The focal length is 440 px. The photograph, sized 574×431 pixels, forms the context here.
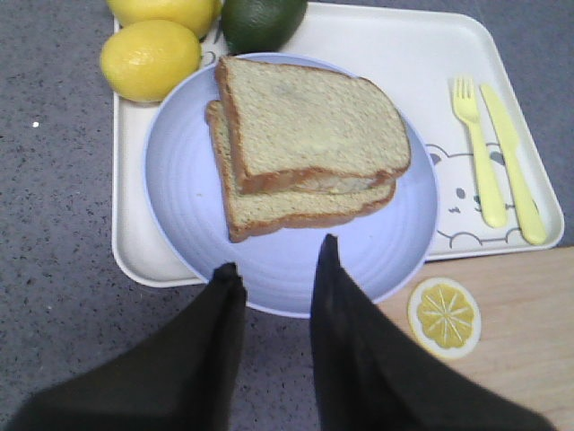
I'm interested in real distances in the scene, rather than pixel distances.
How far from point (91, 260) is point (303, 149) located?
0.530 ft

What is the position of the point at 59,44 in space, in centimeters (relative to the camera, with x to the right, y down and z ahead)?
(-18.6, -12.3, 36.2)

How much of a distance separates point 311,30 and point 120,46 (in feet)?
0.629

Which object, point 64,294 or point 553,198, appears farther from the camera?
point 553,198

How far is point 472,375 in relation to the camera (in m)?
0.312

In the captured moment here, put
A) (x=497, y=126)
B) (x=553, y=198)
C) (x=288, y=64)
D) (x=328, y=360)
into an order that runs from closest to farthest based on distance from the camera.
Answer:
(x=328, y=360) < (x=288, y=64) < (x=553, y=198) < (x=497, y=126)

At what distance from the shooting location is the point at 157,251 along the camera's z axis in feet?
1.010

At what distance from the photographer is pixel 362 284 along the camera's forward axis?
30.7cm

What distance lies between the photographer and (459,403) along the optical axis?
63 mm

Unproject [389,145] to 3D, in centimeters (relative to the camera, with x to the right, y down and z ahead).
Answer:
(7.5, -3.7, 32.3)

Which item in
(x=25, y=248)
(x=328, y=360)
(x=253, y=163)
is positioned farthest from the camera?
(x=25, y=248)

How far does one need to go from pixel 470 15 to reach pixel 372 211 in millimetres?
308

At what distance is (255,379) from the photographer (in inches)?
11.54

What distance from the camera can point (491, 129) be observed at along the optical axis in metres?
0.430

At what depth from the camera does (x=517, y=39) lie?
19.85 inches

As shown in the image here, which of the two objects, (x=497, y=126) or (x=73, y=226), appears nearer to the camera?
(x=73, y=226)

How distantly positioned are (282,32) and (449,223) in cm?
21.4

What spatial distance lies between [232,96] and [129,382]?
25.4cm

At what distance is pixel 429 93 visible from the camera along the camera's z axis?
1.416 ft

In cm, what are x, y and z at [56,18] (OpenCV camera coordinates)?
(-19.3, -14.8, 37.2)

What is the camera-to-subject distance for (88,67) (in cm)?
36.0

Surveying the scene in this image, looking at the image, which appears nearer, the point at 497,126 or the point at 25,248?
the point at 25,248

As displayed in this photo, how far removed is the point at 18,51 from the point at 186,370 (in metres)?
0.374
